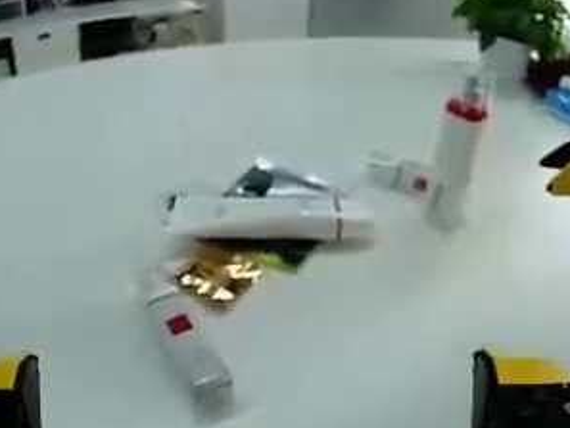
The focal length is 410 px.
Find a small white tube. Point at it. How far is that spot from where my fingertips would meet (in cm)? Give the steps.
Where the fingertips would meet: at (235, 341), depth ≈ 12.4 cm
Small white tube: at (327, 219), depth ≈ 36.1 cm
Forward = object depth - fingertip depth = 36.1 - 12.4 = 23.7 cm
Right of the fingertips ≈ 7.8 cm
Down from the fingertips ≈ -1.9 cm
Total distance = √(forward² + right² + down²) = √(23.7² + 7.8² + (-1.9)²) = 25.0 cm
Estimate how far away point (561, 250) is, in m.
0.343
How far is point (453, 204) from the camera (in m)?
0.377
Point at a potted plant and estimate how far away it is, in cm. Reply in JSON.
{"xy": [515, 10], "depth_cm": 77.9}
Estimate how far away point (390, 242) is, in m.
0.371
